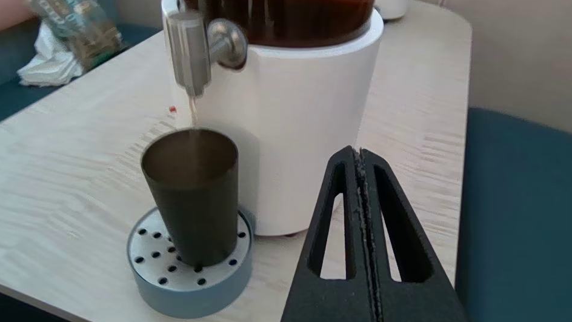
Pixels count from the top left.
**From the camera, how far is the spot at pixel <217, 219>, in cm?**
about 33.6 centimeters

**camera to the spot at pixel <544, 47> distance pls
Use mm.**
about 1123 millimeters

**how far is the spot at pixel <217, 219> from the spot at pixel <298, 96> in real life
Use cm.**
about 12.4 centimeters

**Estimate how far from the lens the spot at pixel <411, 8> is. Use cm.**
about 109.4 centimeters

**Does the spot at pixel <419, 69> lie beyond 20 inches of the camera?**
yes

